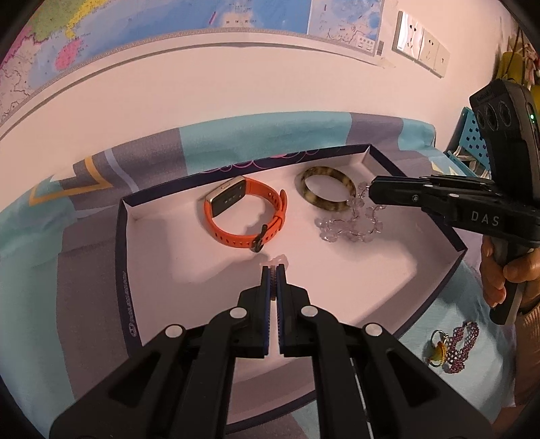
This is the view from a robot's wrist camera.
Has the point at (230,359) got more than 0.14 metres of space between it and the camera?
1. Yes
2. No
2
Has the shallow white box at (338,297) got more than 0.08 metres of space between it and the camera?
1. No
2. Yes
2
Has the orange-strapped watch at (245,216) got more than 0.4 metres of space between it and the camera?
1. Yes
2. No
2
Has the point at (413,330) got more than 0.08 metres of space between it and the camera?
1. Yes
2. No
1
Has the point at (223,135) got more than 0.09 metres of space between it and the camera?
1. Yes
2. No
1
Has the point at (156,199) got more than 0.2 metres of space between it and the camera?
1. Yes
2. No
2
